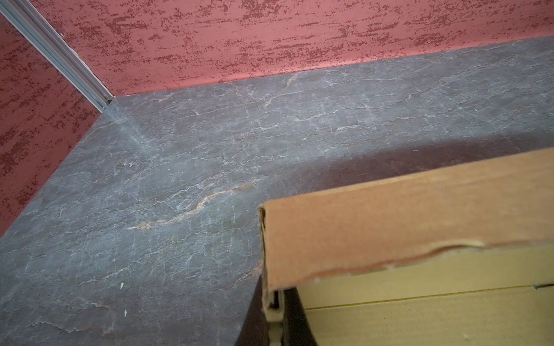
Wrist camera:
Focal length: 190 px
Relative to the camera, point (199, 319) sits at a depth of 19 centimeters.
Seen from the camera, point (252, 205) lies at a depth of 25 centimeters.
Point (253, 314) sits 7 centimeters from the camera.
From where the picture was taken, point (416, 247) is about 6 centimeters away.
